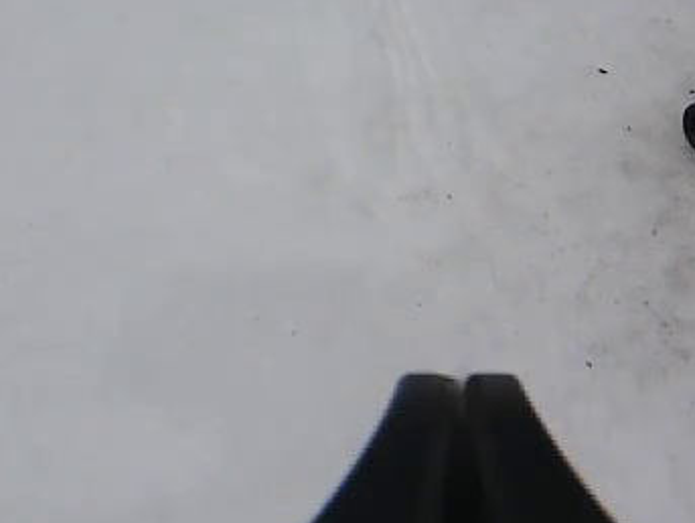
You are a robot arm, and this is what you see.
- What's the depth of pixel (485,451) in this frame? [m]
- ~0.096 m
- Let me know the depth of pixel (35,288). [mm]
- ~271 mm
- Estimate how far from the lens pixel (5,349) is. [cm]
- ~26.0 cm
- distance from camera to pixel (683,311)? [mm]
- ~269 mm
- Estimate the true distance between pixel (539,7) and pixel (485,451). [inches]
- ~11.3 in
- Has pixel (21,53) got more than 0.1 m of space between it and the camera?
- Yes
